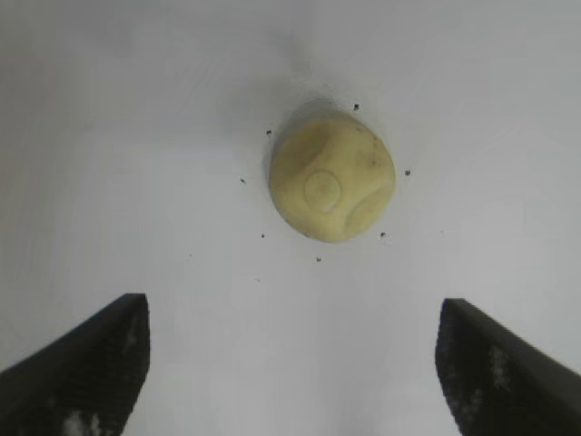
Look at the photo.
Pick the nearer of the spot at pixel (135, 326) and the pastry at (333, 179). Answer in JSON. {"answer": "spot at pixel (135, 326)"}
Pick the nearer of the spot at pixel (146, 133) and the spot at pixel (467, 421). Answer in JSON. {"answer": "spot at pixel (467, 421)"}
The spot at pixel (135, 326) and the pastry at (333, 179): distance in inches? Answer in JSON. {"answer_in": 4.9}
Tell me the distance from the camera to the spot at pixel (237, 13). Measure in inches. Answer in JSON. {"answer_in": 9.5}
please estimate depth for the spot at pixel (71, 76)
Measure in inches. Answer in JSON. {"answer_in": 10.0}
Find the distance between the spot at pixel (306, 64) and the camera. Measure in inches. Answer in JSON. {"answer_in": 9.6}
Guess how far the spot at pixel (283, 264) is from the lens. Measure in inches. Answer in JSON. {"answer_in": 10.4}
